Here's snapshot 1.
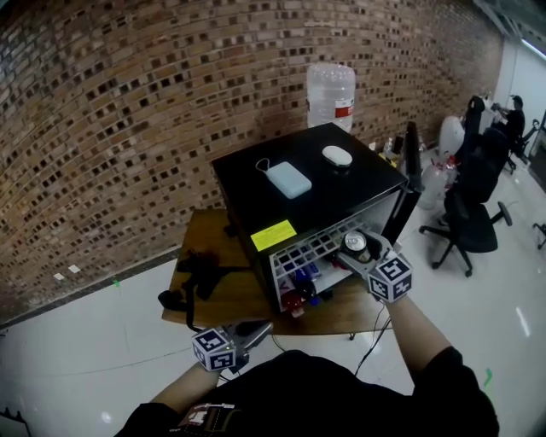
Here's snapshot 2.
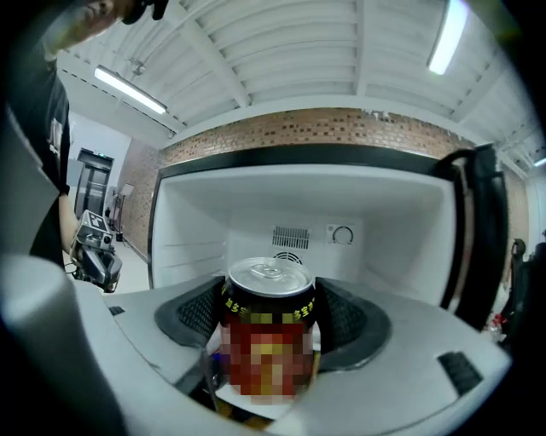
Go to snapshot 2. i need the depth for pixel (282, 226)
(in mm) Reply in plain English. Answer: 324 millimetres.
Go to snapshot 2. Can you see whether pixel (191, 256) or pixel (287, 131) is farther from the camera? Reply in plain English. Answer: Pixel (287, 131) is deeper.
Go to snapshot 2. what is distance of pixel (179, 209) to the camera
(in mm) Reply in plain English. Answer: 207 millimetres, roughly.
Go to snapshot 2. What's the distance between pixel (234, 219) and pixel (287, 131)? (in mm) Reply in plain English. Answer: About 1327 millimetres apart.
